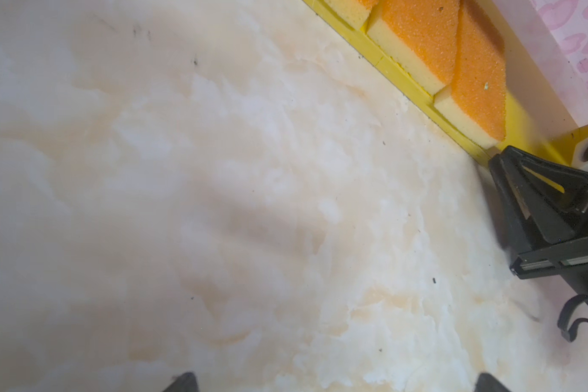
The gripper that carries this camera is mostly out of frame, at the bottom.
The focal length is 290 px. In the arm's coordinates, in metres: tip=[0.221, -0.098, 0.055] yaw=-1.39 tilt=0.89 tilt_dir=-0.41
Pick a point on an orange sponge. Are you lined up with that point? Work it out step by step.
Orange sponge: at (414, 19)
Where the gripper would land if lowered straight down: (269, 364)
Offset right in the picture ≈ 0.078 m
Offset up in the picture ≈ 0.200 m
Picture right, in the arm's axes = (cos(yaw), sin(yaw)) = (cos(-1.39), sin(-1.39)) = (0.180, -0.984)
Picture up, in the arm's axes = (-sin(yaw), cos(yaw)) = (0.984, 0.180)
Move = offset right · picture right + offset up · picture up = 0.078 · (0.180, -0.984) + 0.200 · (0.984, 0.180) = (0.211, -0.041) m
Target = tip + move = (0.221, -0.098) + (0.211, -0.041) = (0.432, -0.139) m
Length of the move = √(0.211² + (-0.041)²) = 0.215 m
Lined up (within 0.02 m)? 0.215 ≥ 0.02, so no
